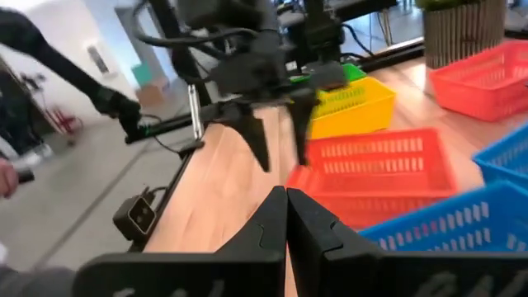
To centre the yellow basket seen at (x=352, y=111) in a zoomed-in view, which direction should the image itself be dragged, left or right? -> left
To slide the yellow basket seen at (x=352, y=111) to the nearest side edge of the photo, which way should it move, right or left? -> right
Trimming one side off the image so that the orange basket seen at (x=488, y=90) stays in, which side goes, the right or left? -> left
